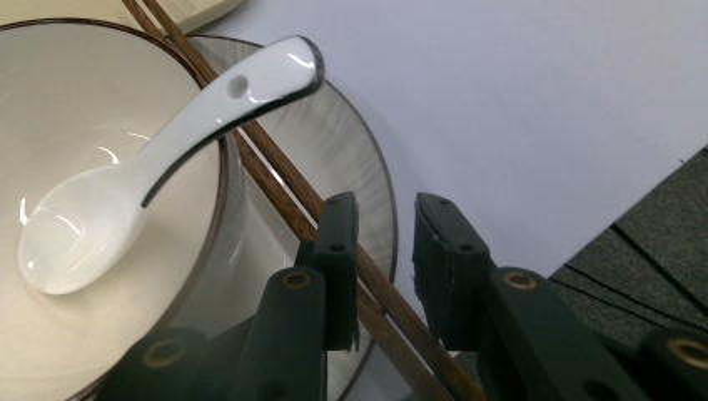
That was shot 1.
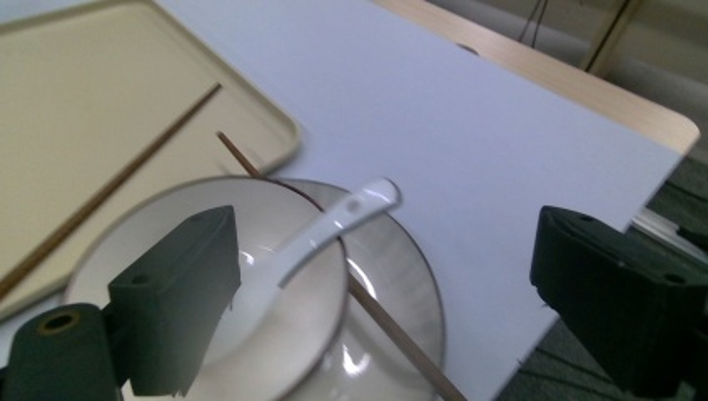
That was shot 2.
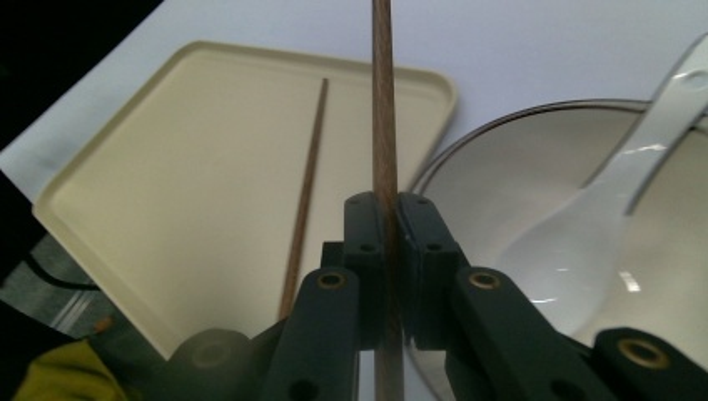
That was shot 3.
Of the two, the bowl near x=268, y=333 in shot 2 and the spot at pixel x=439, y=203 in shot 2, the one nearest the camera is the bowl near x=268, y=333 in shot 2.
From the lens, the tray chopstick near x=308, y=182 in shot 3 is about 27.6 cm away.
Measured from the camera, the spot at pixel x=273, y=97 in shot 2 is 34.8 cm away.
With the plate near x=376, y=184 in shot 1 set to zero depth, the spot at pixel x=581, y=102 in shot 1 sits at 4.7 cm.
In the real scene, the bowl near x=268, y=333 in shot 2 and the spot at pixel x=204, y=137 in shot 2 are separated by 18.9 cm, point to point.
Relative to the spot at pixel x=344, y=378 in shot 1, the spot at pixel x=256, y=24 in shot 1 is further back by 7.8 cm.
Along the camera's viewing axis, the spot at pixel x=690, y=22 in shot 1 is 20.6 cm out.
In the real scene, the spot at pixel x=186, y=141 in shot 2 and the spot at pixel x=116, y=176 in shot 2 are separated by 5.9 cm, point to point.
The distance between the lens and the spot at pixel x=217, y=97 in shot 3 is 38.4 cm.
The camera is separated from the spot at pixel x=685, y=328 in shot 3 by 13.8 cm.
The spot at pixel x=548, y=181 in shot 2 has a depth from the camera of 28.7 cm.
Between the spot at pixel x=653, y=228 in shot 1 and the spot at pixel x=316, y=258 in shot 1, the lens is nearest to the spot at pixel x=316, y=258 in shot 1.
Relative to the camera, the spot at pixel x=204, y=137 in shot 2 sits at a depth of 30.6 cm.
